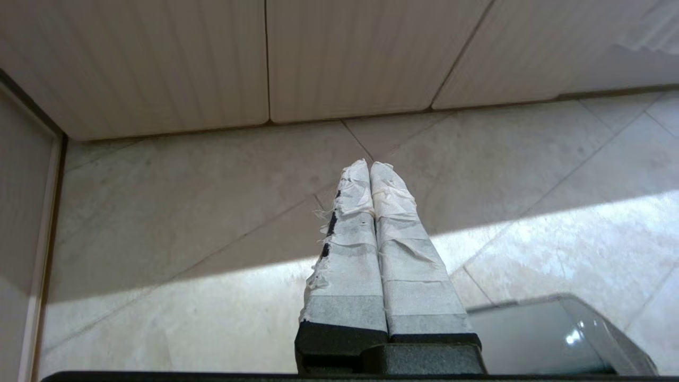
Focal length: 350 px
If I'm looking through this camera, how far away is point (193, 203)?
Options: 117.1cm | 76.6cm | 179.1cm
76.6cm
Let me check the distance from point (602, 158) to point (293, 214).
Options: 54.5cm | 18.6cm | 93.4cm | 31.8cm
93.4cm
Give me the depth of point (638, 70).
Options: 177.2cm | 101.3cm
101.3cm
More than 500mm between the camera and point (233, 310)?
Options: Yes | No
Yes
